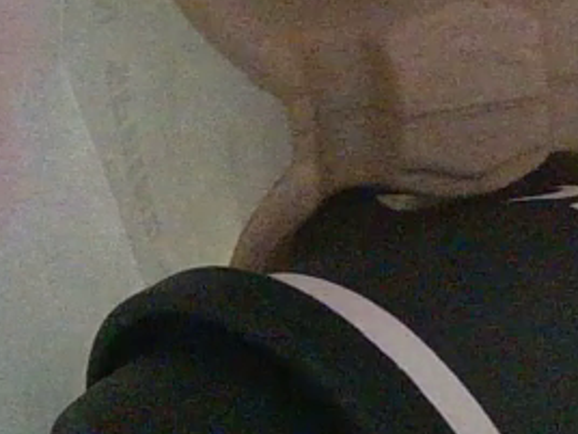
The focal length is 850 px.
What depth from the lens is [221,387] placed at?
9.6 centimetres

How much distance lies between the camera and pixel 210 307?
0.323ft

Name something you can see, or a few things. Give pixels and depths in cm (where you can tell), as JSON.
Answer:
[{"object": "takeout coffee", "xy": [492, 359], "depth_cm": 10.0}, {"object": "brown moulded-pulp insert", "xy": [428, 57]}]

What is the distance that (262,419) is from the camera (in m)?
0.093

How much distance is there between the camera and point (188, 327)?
0.101 m

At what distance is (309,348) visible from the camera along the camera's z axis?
92 millimetres

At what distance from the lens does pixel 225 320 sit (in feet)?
0.316
